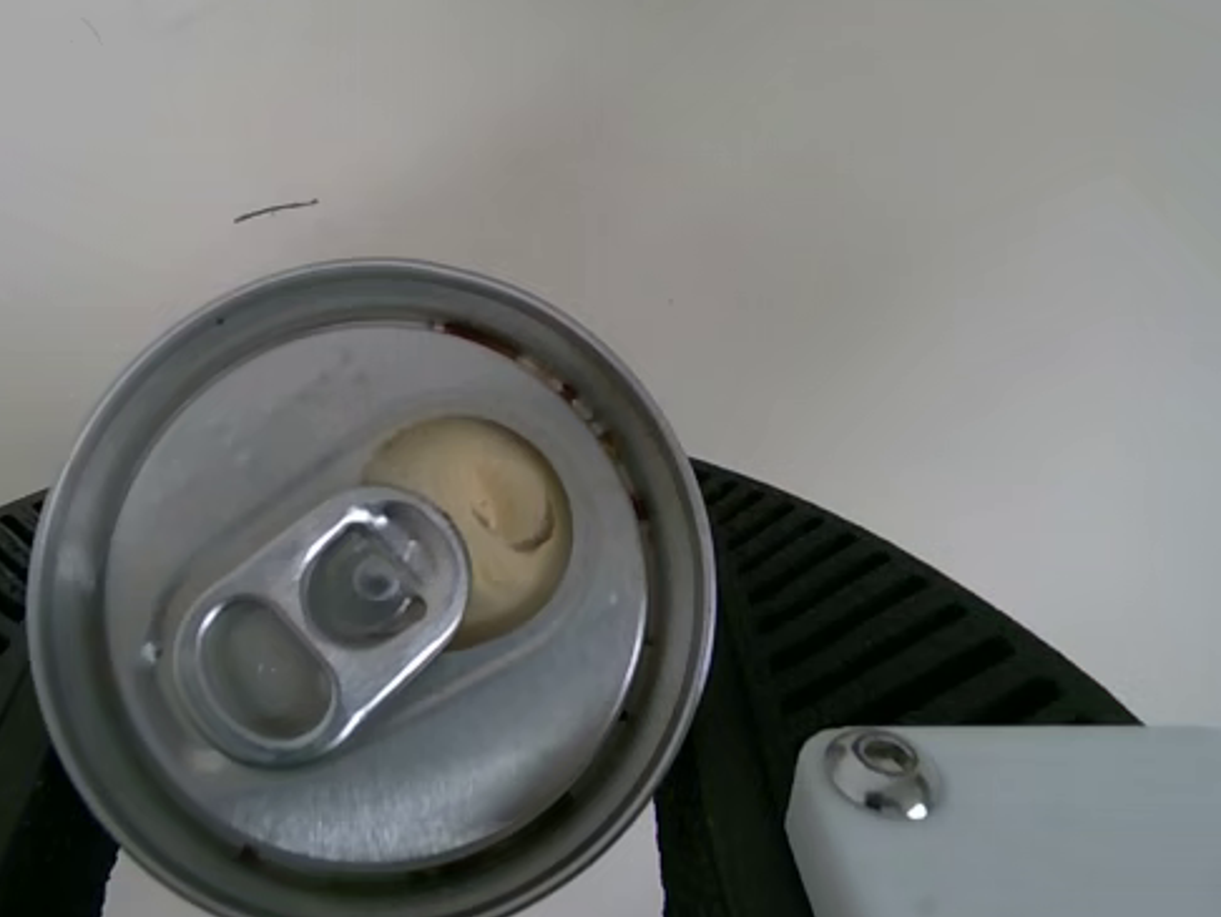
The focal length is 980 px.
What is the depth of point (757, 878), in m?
0.071
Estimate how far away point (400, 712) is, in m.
0.086
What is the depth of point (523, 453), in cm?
9.2
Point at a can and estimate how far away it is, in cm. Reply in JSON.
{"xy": [363, 722], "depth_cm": 8.3}
